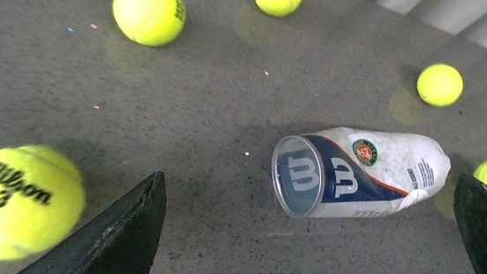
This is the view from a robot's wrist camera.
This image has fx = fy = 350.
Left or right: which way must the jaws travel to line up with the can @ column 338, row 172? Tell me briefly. Aligning the TCP with the can @ column 338, row 172 requires a shift to the right.
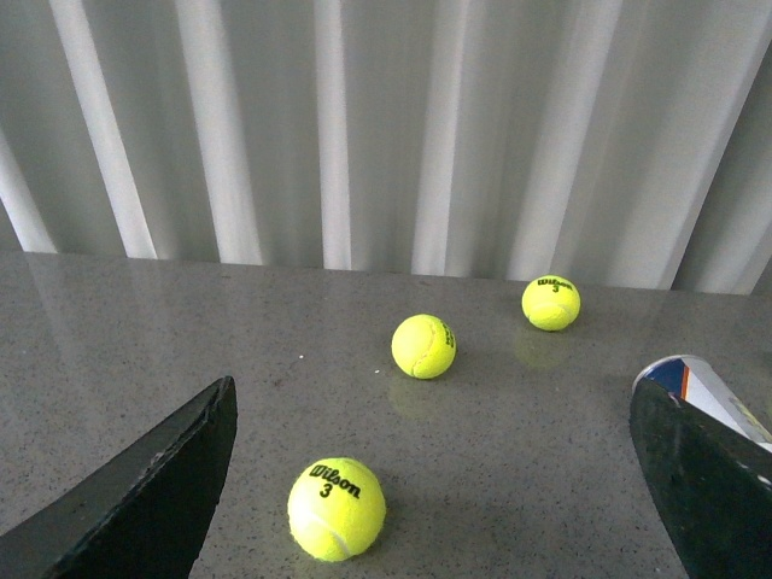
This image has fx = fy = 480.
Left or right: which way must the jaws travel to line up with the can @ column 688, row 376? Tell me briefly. Aligning the TCP with the can @ column 688, row 376 requires a shift to the right.
